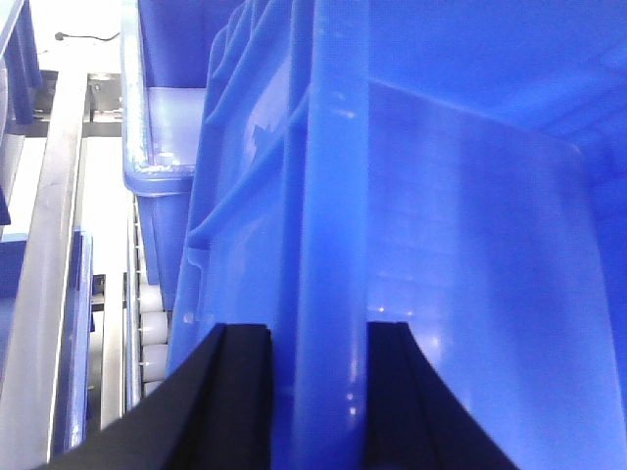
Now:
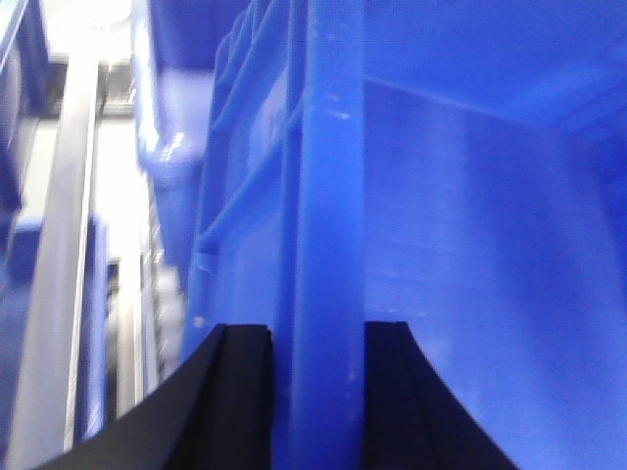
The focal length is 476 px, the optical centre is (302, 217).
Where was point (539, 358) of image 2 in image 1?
[523, 368]
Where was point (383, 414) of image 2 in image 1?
on the gripper
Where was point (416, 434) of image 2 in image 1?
on the gripper
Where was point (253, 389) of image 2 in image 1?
on the gripper
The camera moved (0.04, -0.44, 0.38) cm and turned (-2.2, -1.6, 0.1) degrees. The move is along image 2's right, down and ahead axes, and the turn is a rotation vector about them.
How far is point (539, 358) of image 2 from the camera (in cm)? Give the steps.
Same point in image 1: (523, 368)
Lens distortion: small
Without the rotation = (523, 368) rotated by (2.2, 1.6, -0.1) degrees = (537, 350)
Parallax in y = 350 − 358 = -8 px, too small to triangulate
Depth ≈ 29.8 cm
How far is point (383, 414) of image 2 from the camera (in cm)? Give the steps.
Same point in image 1: it moves with the camera, so can't triangulate
Depth ≈ 7.6 cm
